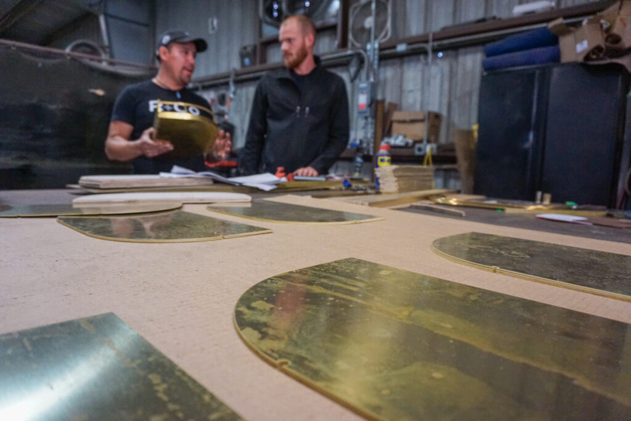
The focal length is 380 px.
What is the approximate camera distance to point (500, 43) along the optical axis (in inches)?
128

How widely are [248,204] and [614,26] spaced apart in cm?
278

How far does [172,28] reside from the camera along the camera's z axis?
7266 mm

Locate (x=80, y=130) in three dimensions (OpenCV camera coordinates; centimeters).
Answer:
(-174, -59, 278)

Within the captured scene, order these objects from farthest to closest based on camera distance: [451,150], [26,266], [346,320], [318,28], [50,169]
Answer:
[318,28], [451,150], [50,169], [26,266], [346,320]

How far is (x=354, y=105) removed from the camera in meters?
4.72

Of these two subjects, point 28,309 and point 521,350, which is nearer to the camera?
point 521,350

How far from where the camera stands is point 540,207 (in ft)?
4.08

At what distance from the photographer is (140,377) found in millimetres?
253

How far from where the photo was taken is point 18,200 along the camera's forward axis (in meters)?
1.17

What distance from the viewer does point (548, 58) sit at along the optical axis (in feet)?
9.73

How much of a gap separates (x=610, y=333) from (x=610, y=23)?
3021 millimetres

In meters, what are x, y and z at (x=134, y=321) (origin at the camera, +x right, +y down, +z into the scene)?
(-0.17, 0.10, 0.35)

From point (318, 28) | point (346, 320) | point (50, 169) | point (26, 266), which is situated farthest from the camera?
point (318, 28)

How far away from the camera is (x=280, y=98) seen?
2.62m

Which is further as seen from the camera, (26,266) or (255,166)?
(255,166)

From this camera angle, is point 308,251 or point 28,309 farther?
point 308,251

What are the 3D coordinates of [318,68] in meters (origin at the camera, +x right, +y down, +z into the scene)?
(0.02, -1.01, 2.69)

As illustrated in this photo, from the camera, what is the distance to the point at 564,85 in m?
2.90

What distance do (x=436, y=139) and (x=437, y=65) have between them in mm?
829

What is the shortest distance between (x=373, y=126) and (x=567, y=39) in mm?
1951

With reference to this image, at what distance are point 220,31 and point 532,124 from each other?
17.9 feet

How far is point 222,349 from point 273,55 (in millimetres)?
5985
